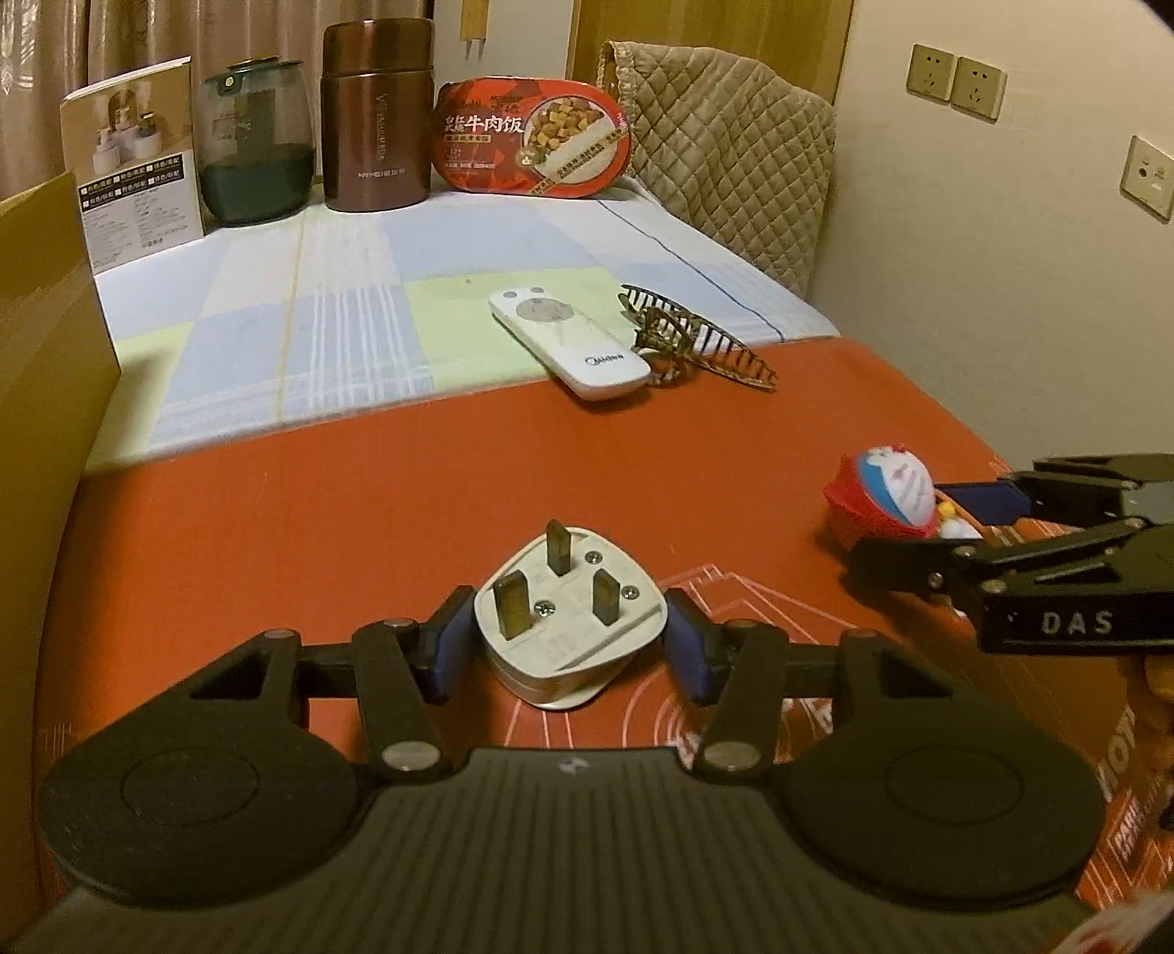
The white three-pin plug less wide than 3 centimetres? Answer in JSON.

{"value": false}

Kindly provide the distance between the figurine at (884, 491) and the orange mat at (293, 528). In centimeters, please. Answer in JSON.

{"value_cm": 21.7}

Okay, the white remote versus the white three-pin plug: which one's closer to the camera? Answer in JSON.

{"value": "white three-pin plug"}

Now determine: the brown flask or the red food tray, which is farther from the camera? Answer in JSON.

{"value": "red food tray"}

